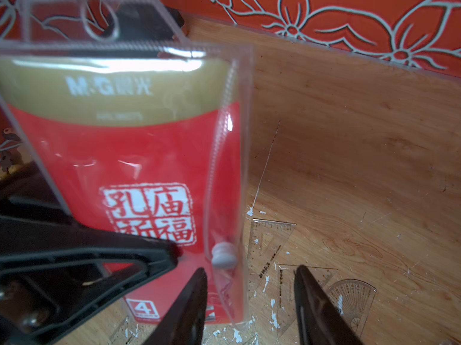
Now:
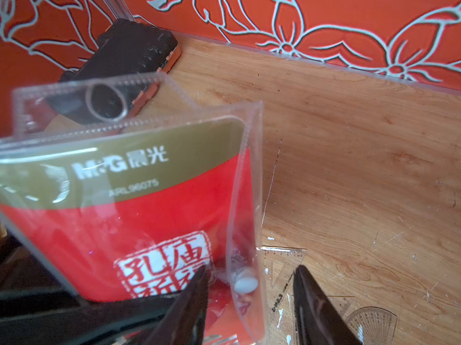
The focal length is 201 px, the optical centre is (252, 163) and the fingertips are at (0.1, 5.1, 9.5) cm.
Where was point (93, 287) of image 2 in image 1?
[82, 210]
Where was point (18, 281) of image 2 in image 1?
[28, 191]
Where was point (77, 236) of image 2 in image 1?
[69, 154]
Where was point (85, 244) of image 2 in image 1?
[75, 163]
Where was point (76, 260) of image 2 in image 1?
[69, 179]
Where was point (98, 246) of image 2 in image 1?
[86, 168]
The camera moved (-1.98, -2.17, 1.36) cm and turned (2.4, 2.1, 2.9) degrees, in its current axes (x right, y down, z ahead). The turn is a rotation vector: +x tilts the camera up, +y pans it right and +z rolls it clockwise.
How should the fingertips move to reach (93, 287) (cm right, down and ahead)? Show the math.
Match in image 1: (82, 210)
Lens distortion: small
With the camera's turn undone = (82, 210) rotated by (-2.4, -2.1, -2.9) degrees = (70, 230)
Parallax in y = 230 - 287 = -57 px
Pixels from centre = 230 - 163 = 67 px
Depth = (focal length * move down - pixels from centre * move ahead) / parallax = (201 * (-2.17) - 67 * 1.36) / (-57) = (-436.17 - 91.12) / (-57) = -527.29 / (-57) = 9.3 cm
Right of the camera ≈ -7.3 cm
Down from the camera ≈ 5.4 cm
Offset = (right, down, depth) - fingertips = (-7.3, 5.4, 9.3) - (0.1, 5.1, 9.5) = (-7.4, 0.3, -0.2) cm
If I closed now, would that point be between the fingertips? no
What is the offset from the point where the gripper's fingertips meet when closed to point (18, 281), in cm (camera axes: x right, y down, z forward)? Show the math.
Match in image 1: (28, 191)
Lens distortion: small, but non-square pixels can throw off triangulation
Depth ≈ 8.0 cm
Right of the camera ≈ -9.3 cm
Down from the camera ≈ 4.4 cm
Offset = (right, down, depth) - fingertips = (-9.3, 4.4, 8.0) - (0.1, 5.1, 9.5) = (-9.4, -0.7, -1.5) cm
If I closed now, would that point be between the fingertips? no
